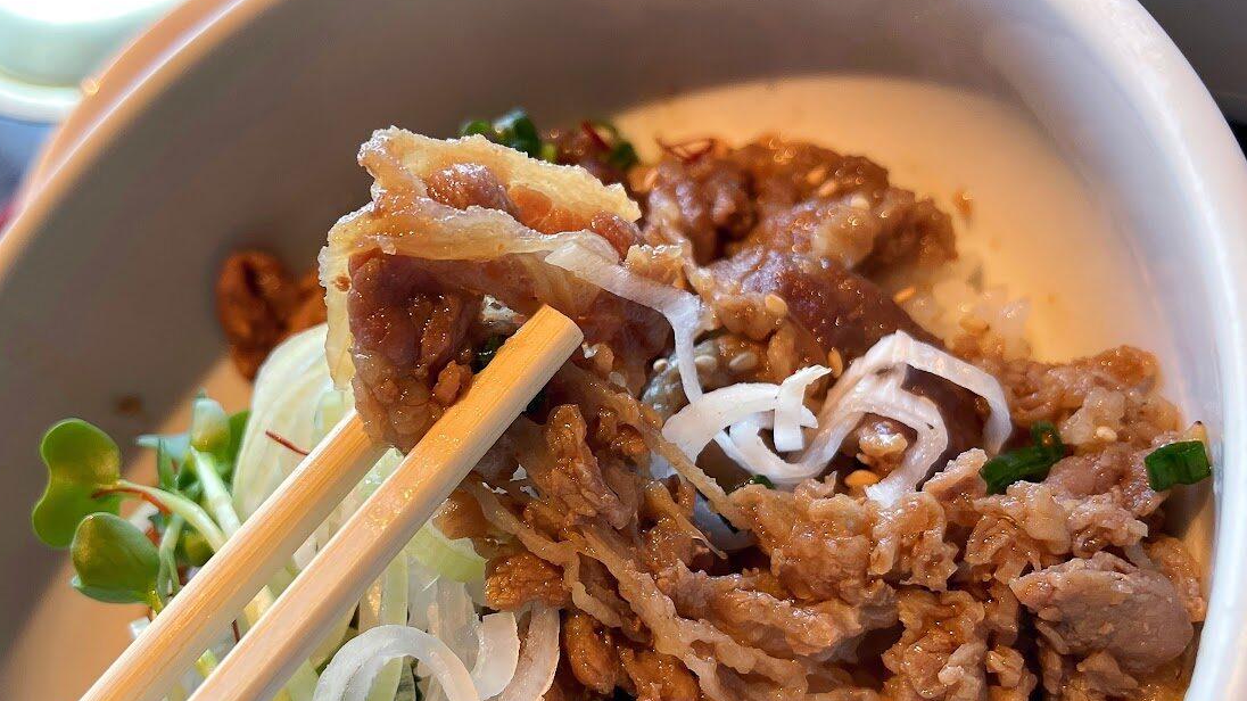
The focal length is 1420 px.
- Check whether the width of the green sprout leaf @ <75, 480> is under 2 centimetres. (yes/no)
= yes
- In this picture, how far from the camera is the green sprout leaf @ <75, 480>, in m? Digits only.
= 0.164
